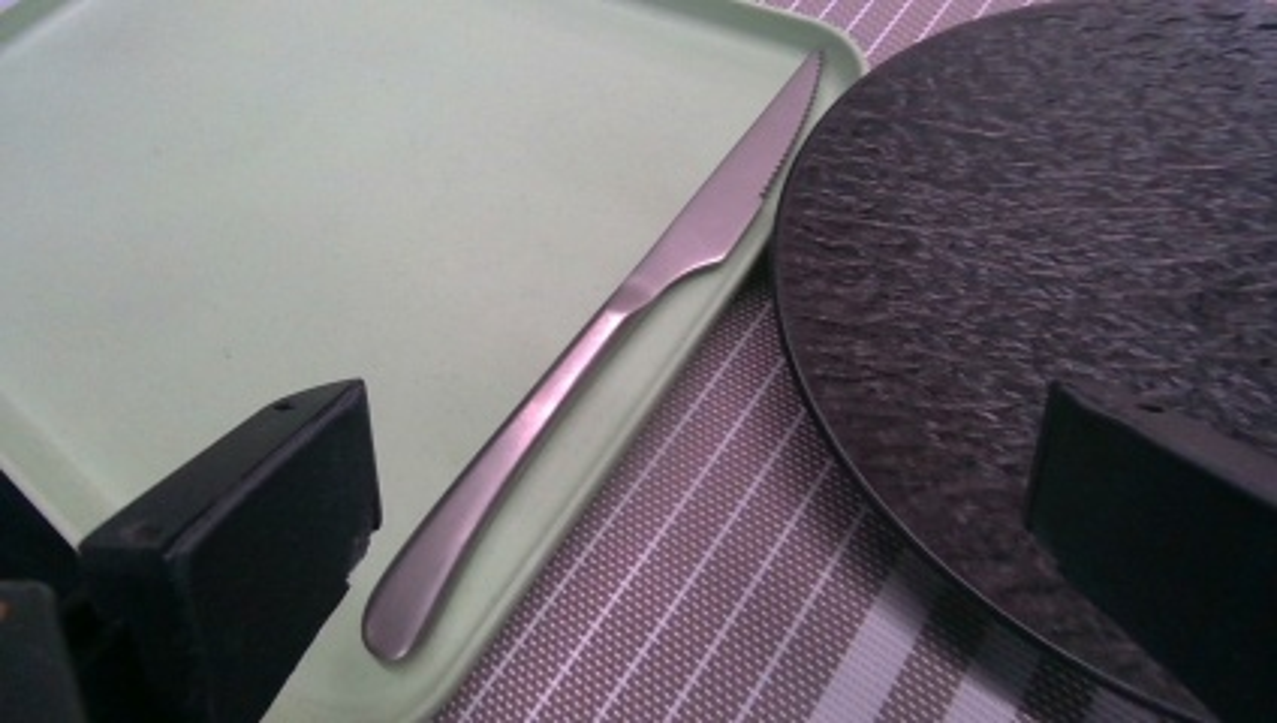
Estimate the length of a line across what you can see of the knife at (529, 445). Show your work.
Physical span ~ 21.9 cm
Opposite edges: (368, 646), (819, 84)
Span in pixels = sqrt((819 - 368)**2 + (646 - 84)**2) = 721 px
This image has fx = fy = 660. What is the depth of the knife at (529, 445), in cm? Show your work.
Depth = focal length * physical span / span in pixels = 660 * 21.9 / 721 = 20.0 cm
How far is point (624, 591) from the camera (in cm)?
16.0
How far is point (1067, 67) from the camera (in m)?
0.20
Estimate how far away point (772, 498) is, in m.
0.17
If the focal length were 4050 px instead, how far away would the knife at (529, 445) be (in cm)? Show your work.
Depth = focal length * physical span / span in pixels = 4050 * 21.9 / 721 = 123.0 cm
